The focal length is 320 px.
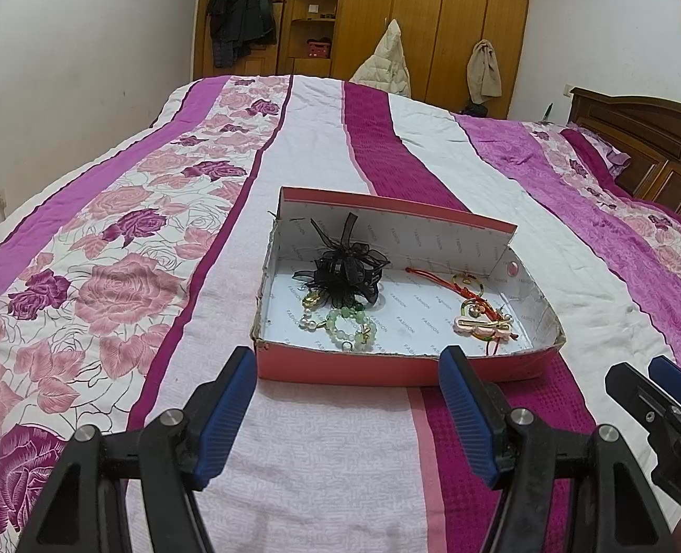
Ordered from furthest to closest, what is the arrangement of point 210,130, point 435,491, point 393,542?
point 210,130, point 435,491, point 393,542

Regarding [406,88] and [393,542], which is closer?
[393,542]

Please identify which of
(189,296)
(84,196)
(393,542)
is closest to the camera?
(393,542)

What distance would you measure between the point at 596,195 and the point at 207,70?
3.227m

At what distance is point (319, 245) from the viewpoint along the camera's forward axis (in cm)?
34.4

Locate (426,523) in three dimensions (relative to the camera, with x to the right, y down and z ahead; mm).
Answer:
(53, 156, 154)

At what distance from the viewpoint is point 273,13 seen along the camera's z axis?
83.65 inches

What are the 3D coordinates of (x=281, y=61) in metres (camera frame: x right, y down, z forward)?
(-0.553, -1.974, 2.441)

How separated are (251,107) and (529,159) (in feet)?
3.382

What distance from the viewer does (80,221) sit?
353 millimetres

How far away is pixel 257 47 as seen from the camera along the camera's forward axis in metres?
2.341

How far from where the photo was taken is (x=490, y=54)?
1.944m

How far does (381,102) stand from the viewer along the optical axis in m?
1.071

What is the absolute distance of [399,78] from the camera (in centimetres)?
211.2

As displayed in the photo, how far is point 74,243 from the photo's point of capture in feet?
1.026

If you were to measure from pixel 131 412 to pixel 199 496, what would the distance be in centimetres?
8.0

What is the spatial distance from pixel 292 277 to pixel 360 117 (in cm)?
87.8

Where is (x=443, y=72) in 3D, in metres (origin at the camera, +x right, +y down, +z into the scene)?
(0.825, -1.646, 2.118)

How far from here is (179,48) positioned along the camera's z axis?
6.727 feet

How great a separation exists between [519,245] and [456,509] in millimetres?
420

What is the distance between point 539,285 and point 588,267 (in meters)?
0.188

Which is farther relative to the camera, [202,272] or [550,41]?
[550,41]

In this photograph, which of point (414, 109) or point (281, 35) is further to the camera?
point (281, 35)
